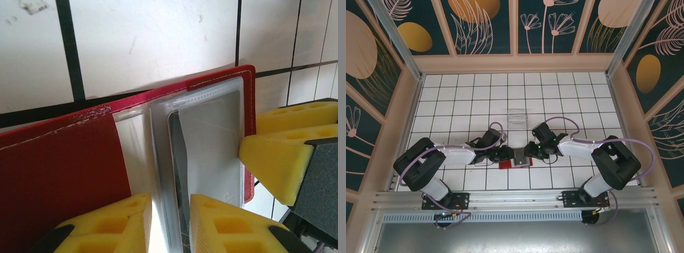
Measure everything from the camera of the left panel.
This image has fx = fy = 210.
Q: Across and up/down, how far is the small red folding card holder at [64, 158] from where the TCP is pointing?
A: 1.4 in to the left / 1.3 in up
